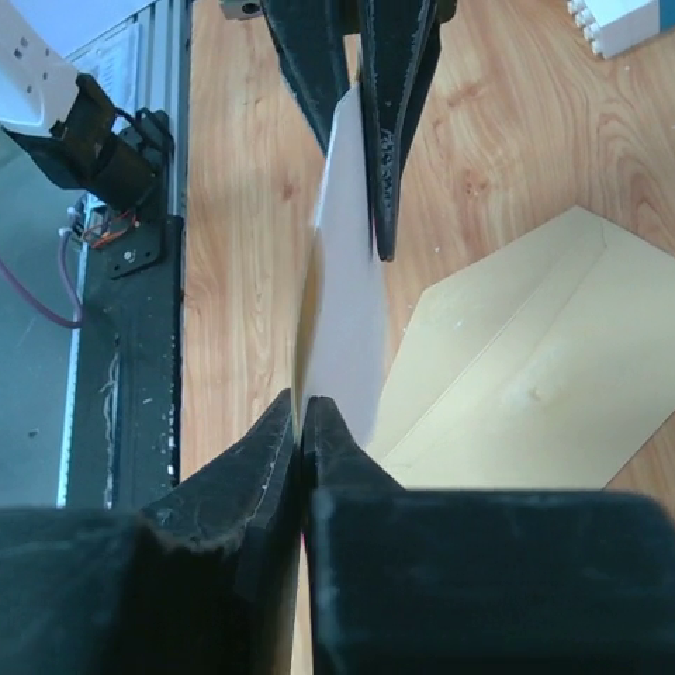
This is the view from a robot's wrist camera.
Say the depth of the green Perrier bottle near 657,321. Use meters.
No green Perrier bottle in view.
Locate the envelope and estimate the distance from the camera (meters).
570,366, 0.372m
